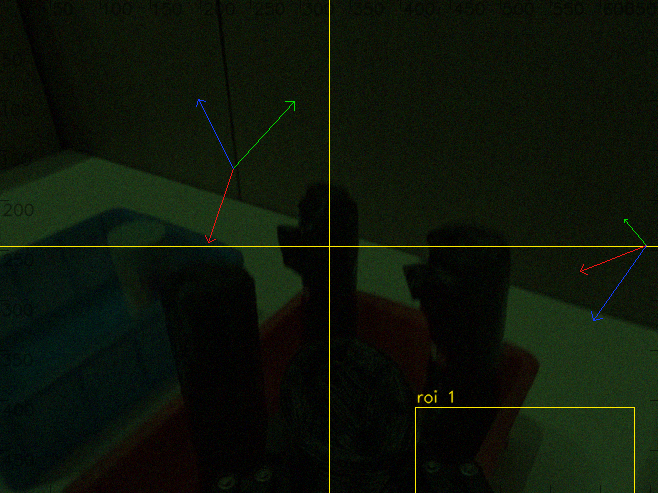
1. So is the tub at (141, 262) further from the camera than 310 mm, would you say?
yes
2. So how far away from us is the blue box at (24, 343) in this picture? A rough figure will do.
461 mm
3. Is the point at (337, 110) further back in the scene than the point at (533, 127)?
yes
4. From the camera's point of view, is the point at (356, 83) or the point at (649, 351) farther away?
the point at (356, 83)
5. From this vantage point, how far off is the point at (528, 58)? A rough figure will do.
440 mm
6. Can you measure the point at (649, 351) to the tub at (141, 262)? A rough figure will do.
443 mm
